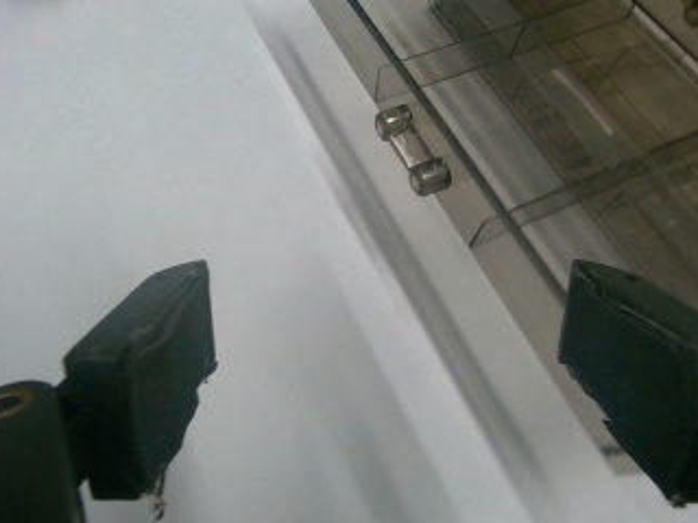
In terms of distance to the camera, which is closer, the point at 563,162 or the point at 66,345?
the point at 66,345

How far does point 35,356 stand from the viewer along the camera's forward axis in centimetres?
15.6

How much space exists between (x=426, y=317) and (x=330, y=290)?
0.125ft

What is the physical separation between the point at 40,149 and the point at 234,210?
3.24 inches

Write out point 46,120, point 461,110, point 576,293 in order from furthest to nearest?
point 461,110 > point 46,120 > point 576,293

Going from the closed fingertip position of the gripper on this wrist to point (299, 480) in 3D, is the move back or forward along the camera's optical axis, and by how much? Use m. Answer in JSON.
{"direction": "forward", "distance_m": 0.040}

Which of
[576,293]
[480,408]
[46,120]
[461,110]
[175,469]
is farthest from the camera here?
[461,110]

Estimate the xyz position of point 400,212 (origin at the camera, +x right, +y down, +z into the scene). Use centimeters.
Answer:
(2.2, -2.1, 20.2)

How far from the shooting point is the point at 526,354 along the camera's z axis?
7.17 inches

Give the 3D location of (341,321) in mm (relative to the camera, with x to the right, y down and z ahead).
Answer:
(-3, 22, 177)

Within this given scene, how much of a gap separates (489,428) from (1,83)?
0.242 m

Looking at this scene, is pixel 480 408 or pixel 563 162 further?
pixel 563 162

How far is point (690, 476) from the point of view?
0.223 feet

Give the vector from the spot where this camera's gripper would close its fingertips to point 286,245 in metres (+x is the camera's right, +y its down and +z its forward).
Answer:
(-0.033, -0.013, 0.075)

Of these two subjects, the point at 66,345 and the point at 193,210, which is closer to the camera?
the point at 66,345

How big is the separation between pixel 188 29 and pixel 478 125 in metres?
0.150

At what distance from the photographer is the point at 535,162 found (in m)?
0.224

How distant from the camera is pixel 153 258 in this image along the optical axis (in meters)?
0.177

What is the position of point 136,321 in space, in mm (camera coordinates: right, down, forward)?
(-32, 9, 72)

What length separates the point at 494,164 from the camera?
0.221 m

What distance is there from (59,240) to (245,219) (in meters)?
0.068

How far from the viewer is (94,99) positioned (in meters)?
0.204

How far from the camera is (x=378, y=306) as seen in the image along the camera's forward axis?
182 millimetres

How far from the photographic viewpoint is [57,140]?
0.193 meters

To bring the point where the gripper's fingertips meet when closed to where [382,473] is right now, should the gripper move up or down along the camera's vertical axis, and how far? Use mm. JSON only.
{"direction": "down", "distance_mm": 64}

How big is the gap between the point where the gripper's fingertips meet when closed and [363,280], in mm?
73

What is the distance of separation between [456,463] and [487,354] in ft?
0.136
